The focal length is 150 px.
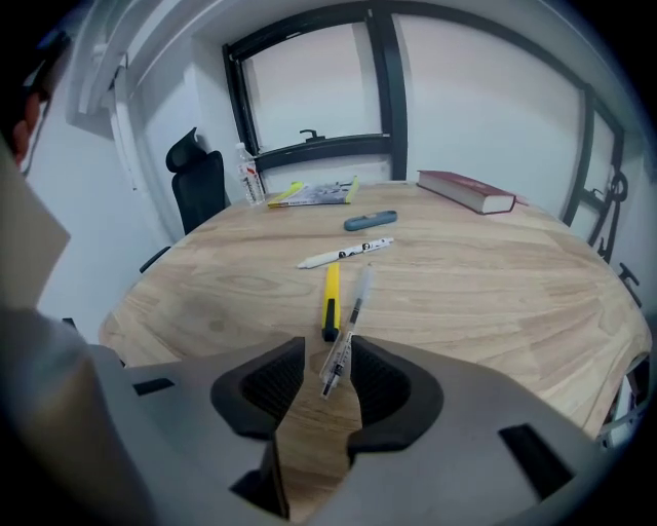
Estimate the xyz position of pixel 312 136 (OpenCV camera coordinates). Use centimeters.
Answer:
(-8.2, -73.1, 77.9)

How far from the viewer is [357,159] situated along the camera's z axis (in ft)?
2.689

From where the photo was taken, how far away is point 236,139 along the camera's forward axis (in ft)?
2.460

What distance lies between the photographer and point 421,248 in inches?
8.02

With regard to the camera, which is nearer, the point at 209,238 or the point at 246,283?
the point at 246,283

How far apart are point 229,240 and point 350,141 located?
82.3 cm

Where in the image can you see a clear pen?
(363, 286)

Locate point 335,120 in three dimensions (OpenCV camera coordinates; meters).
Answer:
(0.050, -0.790, 0.711)

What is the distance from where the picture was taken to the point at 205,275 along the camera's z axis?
0.224 metres

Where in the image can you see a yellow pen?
[332, 297]

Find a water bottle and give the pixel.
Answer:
(246, 172)

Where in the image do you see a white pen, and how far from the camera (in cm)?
[347, 253], 20.7 cm

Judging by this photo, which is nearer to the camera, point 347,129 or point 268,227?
point 268,227

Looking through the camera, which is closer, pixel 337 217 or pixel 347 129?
pixel 337 217

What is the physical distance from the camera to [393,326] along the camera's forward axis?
4.91 inches

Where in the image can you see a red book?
[467, 191]

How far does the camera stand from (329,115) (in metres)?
0.699

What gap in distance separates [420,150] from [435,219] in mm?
718

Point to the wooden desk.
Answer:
(494, 276)

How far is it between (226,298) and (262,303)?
0.190ft

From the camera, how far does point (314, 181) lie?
37.66 inches

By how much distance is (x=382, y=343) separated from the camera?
0.092 m

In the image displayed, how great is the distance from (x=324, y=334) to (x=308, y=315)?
0.032 meters
